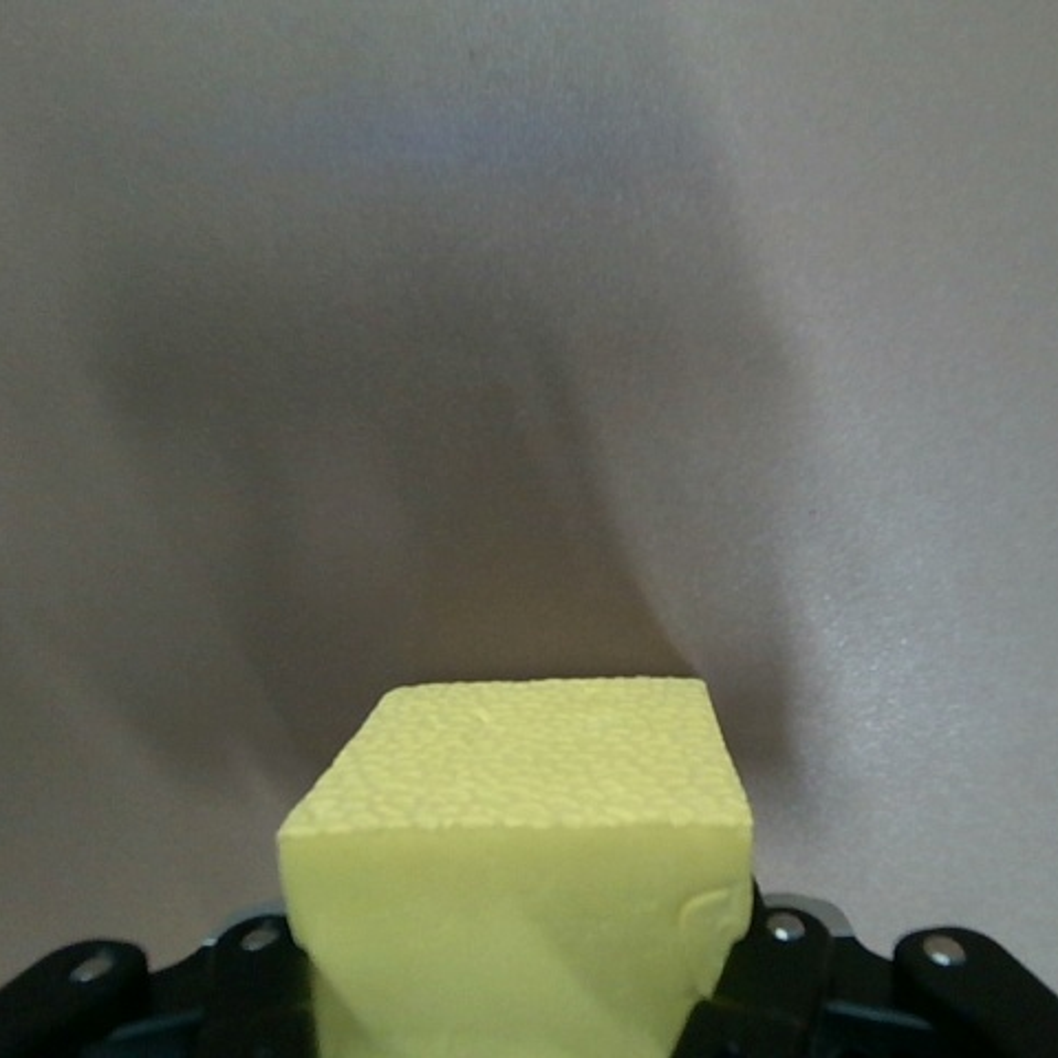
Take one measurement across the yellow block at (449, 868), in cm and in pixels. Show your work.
True size ≈ 5.8 cm
Endpoints: (281, 868), (750, 868)
Apparent size = 750 - 281 = 469 px
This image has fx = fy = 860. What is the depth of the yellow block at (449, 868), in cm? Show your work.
Depth = focal length × true size / apparent size = 860 × 5.8 / 469 = 10.6 cm
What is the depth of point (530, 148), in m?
0.15
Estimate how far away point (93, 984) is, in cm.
10.1
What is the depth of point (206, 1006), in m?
0.10
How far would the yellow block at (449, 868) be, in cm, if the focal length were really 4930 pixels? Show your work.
Depth = focal length × true size / apparent size = 4930 × 5.8 / 469 = 61.0 cm
